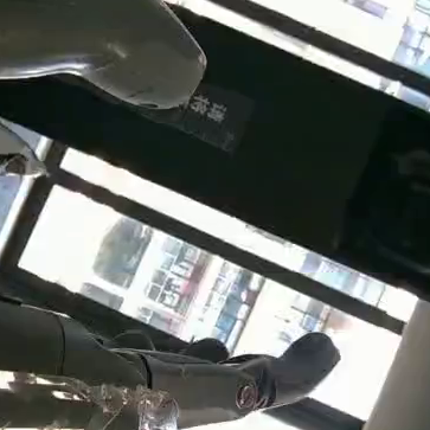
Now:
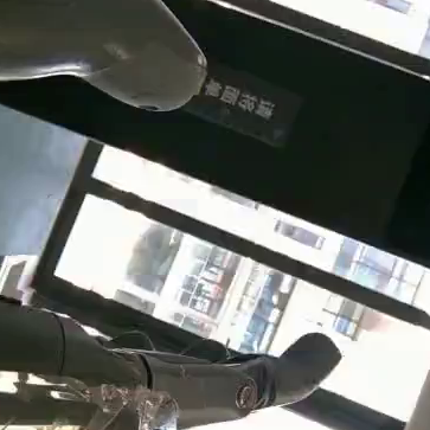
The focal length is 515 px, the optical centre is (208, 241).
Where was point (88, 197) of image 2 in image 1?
[55, 188]
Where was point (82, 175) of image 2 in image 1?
[49, 168]
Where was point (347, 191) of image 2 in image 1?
[299, 198]
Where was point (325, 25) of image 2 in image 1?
[299, 26]
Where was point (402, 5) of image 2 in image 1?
[378, 9]
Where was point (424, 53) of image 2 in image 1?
[398, 58]
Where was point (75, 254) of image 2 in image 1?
[40, 246]
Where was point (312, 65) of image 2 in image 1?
[268, 71]
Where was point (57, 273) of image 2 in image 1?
[21, 264]
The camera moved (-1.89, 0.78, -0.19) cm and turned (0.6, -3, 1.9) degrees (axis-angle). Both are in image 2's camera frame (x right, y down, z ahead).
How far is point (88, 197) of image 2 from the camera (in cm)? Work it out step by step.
In image 1: (55, 188)
Lens distortion: small
With the camera's turn undone = (55, 188) rotated by (-0.6, 3, -1.9) degrees = (83, 199)
Disparity in x = 83 - 88 = -5 px, too small to triangulate
Estimated depth: about 235.0 cm
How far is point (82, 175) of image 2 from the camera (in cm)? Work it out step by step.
In image 1: (49, 168)
Lens distortion: small
With the camera's turn undone = (49, 168) rotated by (-0.6, 3, -1.9) degrees = (76, 179)
Disparity in x = 76 - 82 = -6 px, too small to triangulate
Estimated depth: about 234.1 cm
